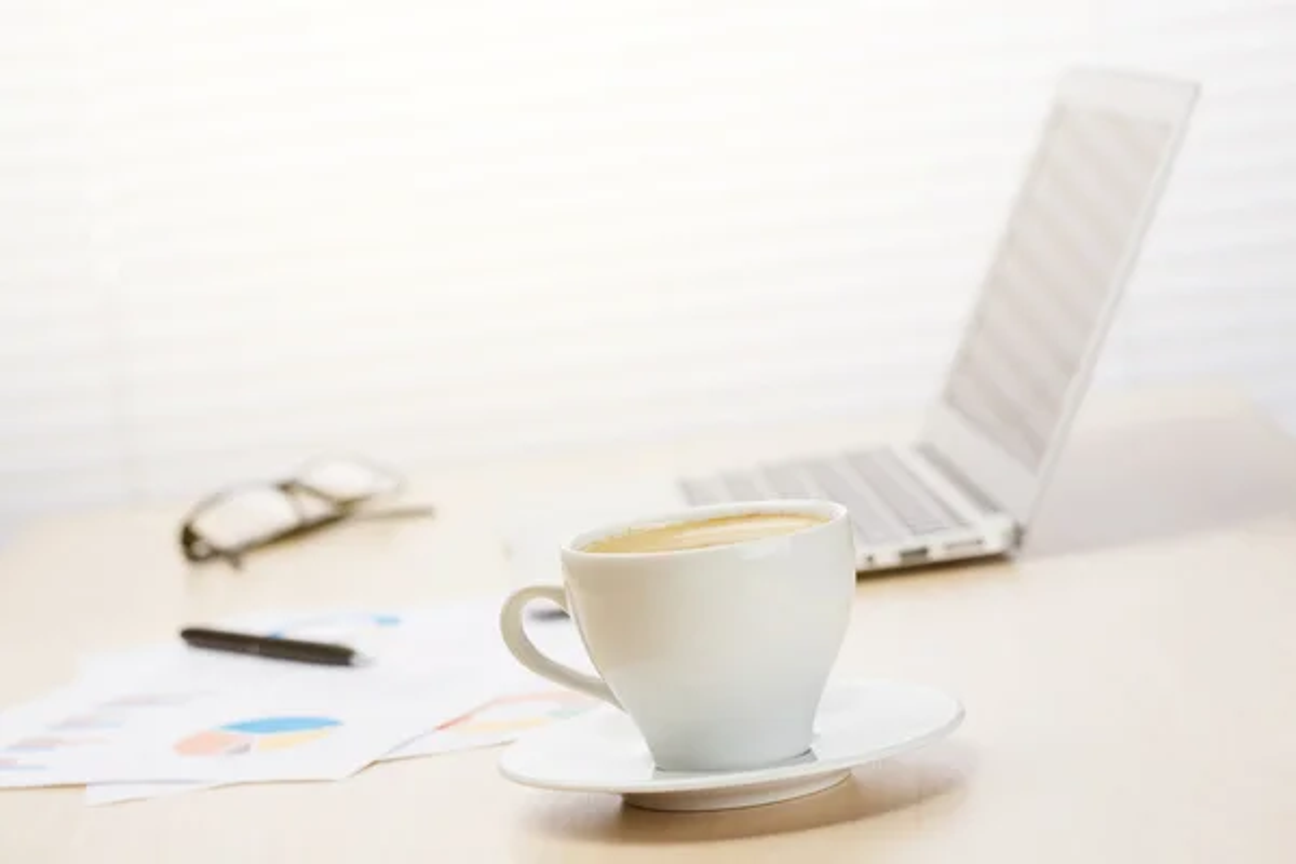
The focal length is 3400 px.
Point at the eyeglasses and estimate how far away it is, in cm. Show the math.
Location: (290, 508)
Opposite edges: (180, 536), (402, 482)
Apparent span = √((402 - 180)² + (536 - 482)²) = 228 px
Actual span ≈ 12.4 cm
Distance = focal length × actual span / apparent span = 3400 × 12.4 / 228 = 184.9 cm
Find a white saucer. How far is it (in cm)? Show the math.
Location: (811, 772)
Opposite edges: (508, 776), (957, 724)
Apparent span = √((957 - 508)² + (776 - 724)²) = 452 px
Actual span ≈ 15.6 cm
Distance = focal length × actual span / apparent span = 3400 × 15.6 / 452 = 117.3 cm
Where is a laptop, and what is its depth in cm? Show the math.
Location: (994, 355)
Opposite edges: (554, 575), (1195, 89)
Apparent span = √((1195 - 554)² + (575 - 89)²) = 804 px
Actual span ≈ 37.4 cm
Distance = focal length × actual span / apparent span = 3400 × 37.4 / 804 = 158.2 cm
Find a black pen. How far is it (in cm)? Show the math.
Location: (273, 646)
Opposite edges: (180, 633), (368, 659)
Apparent span = √((368 - 180)² + (659 - 633)²) = 190 px
Actual span ≈ 8.2 cm
Distance = focal length × actual span / apparent span = 3400 × 8.2 / 190 = 146.7 cm
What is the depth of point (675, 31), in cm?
244.9
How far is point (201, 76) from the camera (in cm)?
247.3
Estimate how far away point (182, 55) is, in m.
2.473
